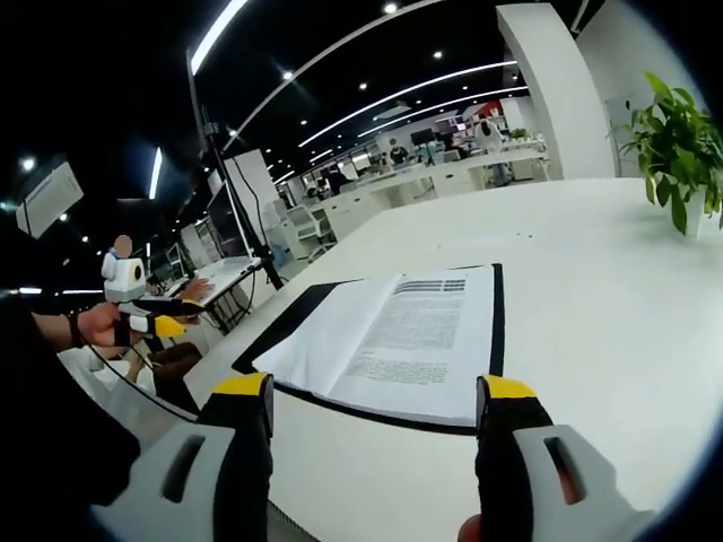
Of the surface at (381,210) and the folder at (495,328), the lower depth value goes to the folder at (495,328).
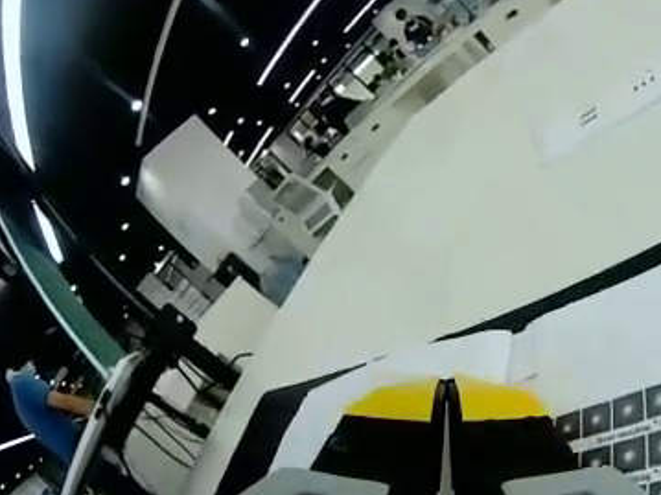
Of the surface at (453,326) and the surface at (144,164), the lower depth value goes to the surface at (453,326).
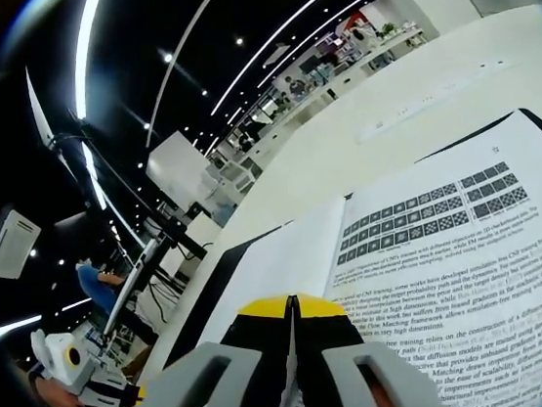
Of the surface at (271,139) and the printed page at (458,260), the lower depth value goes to the printed page at (458,260).
